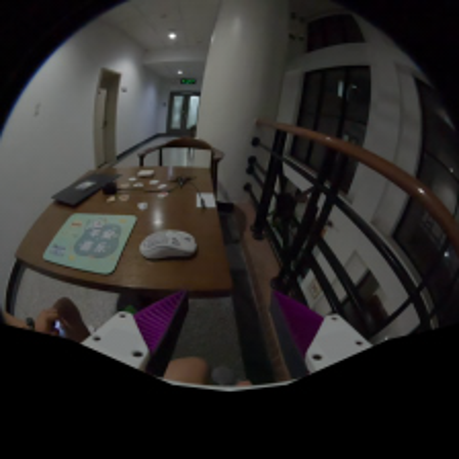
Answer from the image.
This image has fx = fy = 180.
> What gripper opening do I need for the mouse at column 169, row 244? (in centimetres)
6.2 centimetres.
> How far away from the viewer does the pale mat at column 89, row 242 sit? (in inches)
13.3 inches.
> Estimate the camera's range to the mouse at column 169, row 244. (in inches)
13.7 inches.
